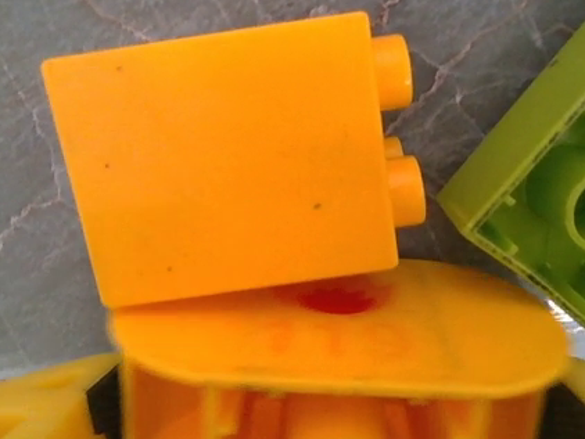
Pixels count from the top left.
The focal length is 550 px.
Depth reading at the orange lego seen at (442, 342), in m? Return JSON.
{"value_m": 0.072}
Please report the distance between the lens and the point at (578, 111). In m, please. Return JSON.
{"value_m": 0.070}
how far is the point at (578, 111) from the orange lego seen at (442, 342) in real life
In m, please. Return JSON.
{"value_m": 0.036}
Let me know the depth of the point at (104, 104). In m, please. Return JSON.
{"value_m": 0.065}
How far does the point at (510, 330) lie from the point of view of this shot, in m? Return JSON.
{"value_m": 0.076}
Give me the depth of the point at (117, 283). In m, please. Return JSON.
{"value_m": 0.071}
